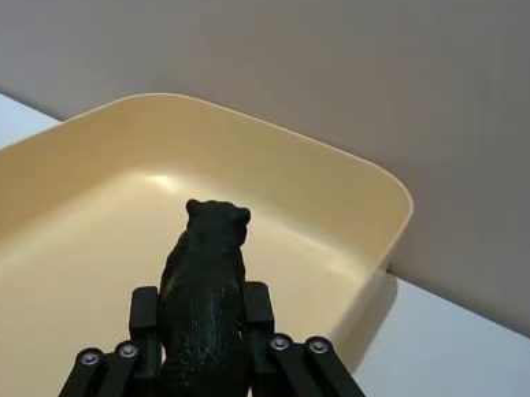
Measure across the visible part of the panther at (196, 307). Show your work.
Physical size ≈ 2.5 cm
Opposite edges: (159, 308), (244, 307)
Size in pixels = √((244 − 159)² + (308 − 307)²) = 85 px
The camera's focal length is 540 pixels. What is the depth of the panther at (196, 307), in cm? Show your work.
Distance from the camera = focal length × physical size / size in pixels = 540 × 2.5 / 85 = 15.9 cm
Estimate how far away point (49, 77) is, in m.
0.56
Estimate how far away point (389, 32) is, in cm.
34.7
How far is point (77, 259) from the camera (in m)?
0.40
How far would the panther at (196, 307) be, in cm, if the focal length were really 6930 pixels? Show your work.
Distance from the camera = focal length × physical size / size in pixels = 6930 × 2.5 / 85 = 203.8 cm
